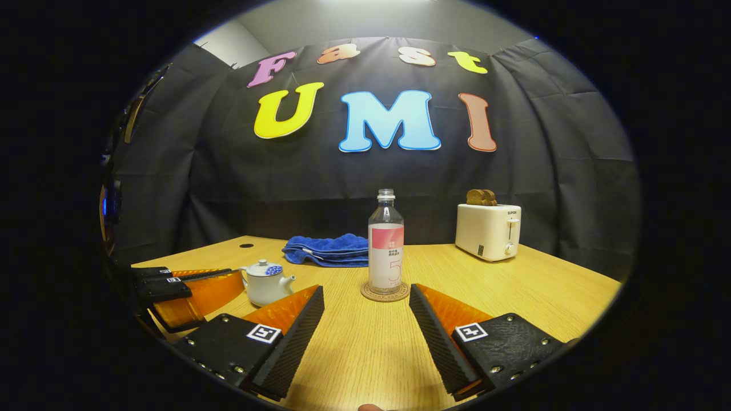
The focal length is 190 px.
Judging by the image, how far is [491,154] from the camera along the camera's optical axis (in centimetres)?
57.0

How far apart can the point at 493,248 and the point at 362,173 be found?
48.1cm

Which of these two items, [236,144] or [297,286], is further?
[236,144]

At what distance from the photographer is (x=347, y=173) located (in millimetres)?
615

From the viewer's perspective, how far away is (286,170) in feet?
2.08

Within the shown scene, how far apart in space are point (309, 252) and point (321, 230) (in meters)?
0.21

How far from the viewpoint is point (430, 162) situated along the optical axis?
1.933 feet

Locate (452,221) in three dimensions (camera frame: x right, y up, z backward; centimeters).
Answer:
(30.6, -4.6, -60.8)

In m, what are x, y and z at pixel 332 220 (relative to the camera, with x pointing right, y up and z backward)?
(-0.121, -0.038, -0.640)

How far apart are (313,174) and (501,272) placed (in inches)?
26.37

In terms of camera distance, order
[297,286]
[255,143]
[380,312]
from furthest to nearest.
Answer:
[255,143], [297,286], [380,312]

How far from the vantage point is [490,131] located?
56.1cm

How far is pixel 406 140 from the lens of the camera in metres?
0.59

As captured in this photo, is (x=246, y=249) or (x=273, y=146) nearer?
(x=246, y=249)

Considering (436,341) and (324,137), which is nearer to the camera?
(436,341)

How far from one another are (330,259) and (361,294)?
173mm

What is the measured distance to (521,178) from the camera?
1.828ft

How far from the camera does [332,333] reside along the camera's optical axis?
19.3 cm

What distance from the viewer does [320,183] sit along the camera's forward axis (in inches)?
24.73

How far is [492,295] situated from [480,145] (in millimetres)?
602

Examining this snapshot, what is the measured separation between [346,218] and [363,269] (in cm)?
24.9

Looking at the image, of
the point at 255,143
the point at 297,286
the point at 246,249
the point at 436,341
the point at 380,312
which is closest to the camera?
the point at 436,341

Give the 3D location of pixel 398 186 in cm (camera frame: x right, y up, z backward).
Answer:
(10.5, 9.2, -60.5)
